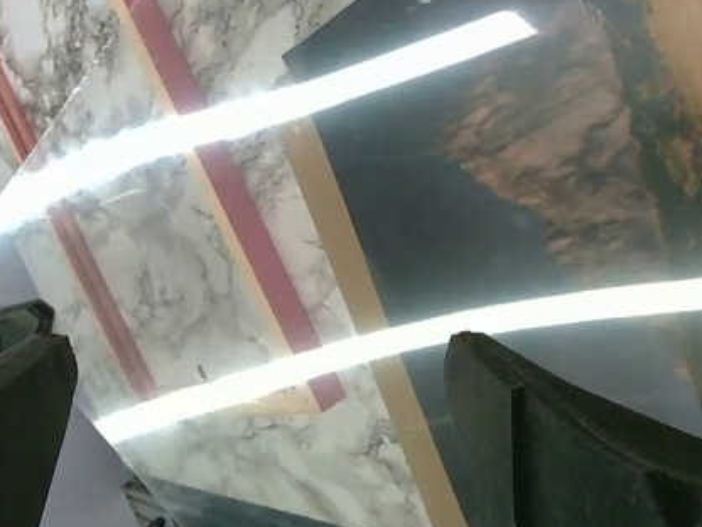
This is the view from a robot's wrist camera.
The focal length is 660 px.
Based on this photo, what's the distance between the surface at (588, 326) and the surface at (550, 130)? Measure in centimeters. about 6.8 cm
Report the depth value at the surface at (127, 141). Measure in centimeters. about 29.3 cm
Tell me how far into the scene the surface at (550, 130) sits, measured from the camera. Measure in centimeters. about 22.2 cm
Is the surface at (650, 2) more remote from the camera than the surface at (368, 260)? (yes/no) no
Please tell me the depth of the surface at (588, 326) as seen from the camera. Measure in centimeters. about 23.6 cm
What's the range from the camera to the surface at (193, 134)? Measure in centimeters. about 28.4 cm
